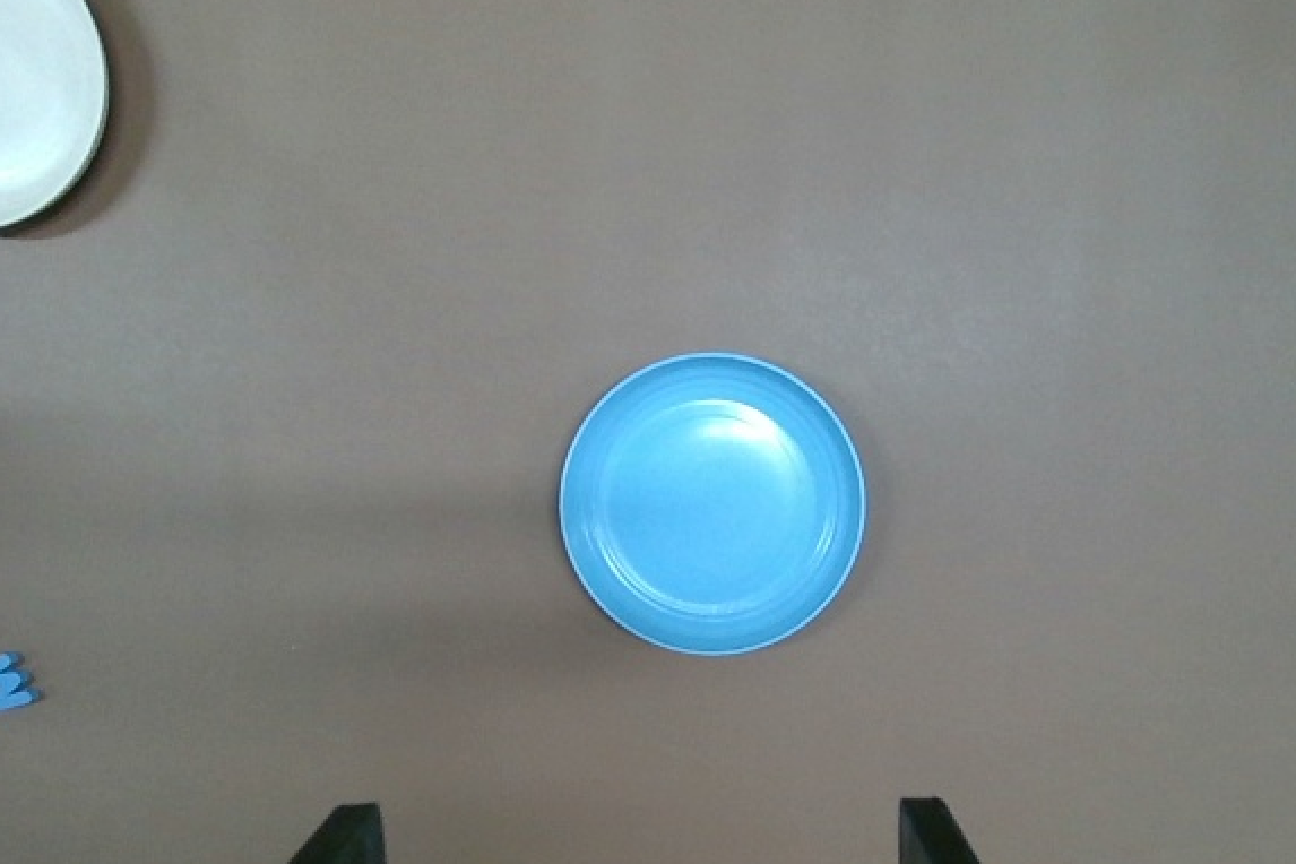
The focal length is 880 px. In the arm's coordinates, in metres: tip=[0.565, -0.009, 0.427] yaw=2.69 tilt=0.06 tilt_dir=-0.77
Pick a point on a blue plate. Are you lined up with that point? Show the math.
Blue plate: at (713, 500)
Going straight down, the gripper lands at: (714, 521)
Gap right in the image ≈ -0.001 m
Gap up in the image ≈ 0.013 m
Image right, in the arm's axes = (cos(yaw), sin(yaw)) = (cos(2.69), sin(2.69)) = (-0.900, 0.436)
Image up, in the arm's axes = (-sin(yaw), cos(yaw)) = (-0.436, -0.900)
Move = gap right × image right + gap up × image up = -0.001 × (-0.900, 0.436) + 0.013 × (-0.436, -0.900) = (-0.005, -0.012) m
Target = tip + move = (0.565, -0.009) + (-0.005, -0.012) = (0.560, -0.021) m
Distance to move = √((-0.005)² + (-0.012)²) = 0.013 m
Lined up (within 0.02 m)? 0.013 < 0.02, so yes
